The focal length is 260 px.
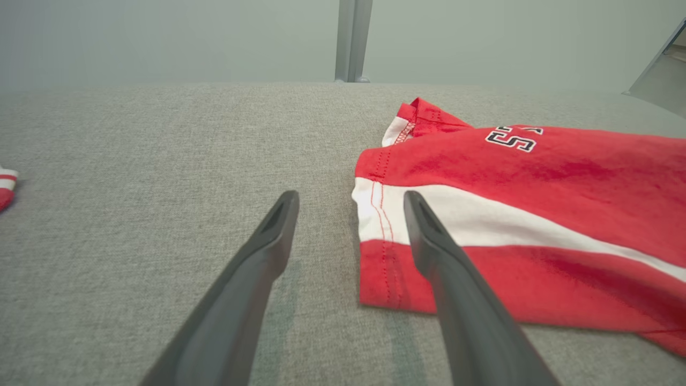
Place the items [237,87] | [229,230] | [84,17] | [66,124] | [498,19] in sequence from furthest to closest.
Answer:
1. [498,19]
2. [84,17]
3. [237,87]
4. [66,124]
5. [229,230]

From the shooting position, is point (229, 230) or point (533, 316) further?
point (229, 230)

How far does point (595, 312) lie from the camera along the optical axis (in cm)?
11.6

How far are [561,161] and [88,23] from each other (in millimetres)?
720

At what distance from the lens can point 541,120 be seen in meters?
0.279

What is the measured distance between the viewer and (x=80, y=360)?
3.71 inches

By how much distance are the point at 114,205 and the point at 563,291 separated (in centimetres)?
24.0

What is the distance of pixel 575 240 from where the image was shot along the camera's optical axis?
0.118m

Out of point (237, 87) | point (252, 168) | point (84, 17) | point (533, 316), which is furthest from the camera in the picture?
point (84, 17)

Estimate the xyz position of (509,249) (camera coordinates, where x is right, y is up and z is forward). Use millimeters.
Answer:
(81, -33, 126)

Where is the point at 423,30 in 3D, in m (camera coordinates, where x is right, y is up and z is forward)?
(0.179, 0.350, 0.595)

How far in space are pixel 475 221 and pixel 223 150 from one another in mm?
170

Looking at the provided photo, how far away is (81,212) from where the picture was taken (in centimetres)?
14.1

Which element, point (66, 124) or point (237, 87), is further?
point (237, 87)

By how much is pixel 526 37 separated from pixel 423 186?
0.759 meters

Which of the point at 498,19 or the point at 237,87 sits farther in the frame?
the point at 498,19

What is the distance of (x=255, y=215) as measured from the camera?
150 millimetres

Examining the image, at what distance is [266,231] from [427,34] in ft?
2.198

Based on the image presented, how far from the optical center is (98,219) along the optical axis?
0.139 metres

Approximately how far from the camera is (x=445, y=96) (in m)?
0.310

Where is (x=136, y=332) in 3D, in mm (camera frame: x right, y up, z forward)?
(-87, -63, 103)

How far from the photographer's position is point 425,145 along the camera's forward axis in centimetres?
15.6

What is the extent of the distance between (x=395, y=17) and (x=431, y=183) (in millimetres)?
557
